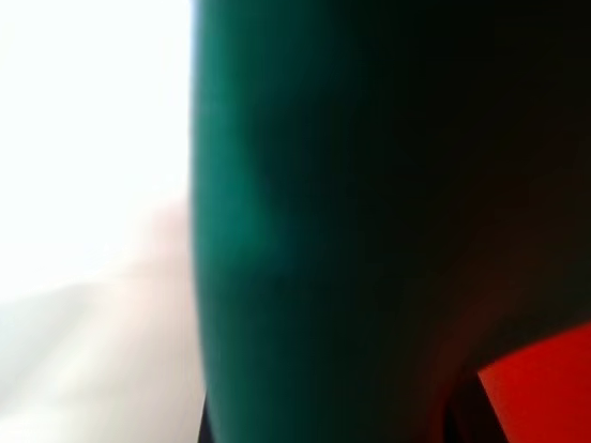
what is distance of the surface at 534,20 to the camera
0.065 metres
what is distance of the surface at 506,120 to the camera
0.067 metres
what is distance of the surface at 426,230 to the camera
0.068 metres
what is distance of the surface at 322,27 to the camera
0.075 metres
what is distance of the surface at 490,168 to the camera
0.067 metres
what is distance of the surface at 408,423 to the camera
0.061 metres
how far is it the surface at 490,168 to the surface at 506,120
0.008 metres
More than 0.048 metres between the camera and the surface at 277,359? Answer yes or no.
yes
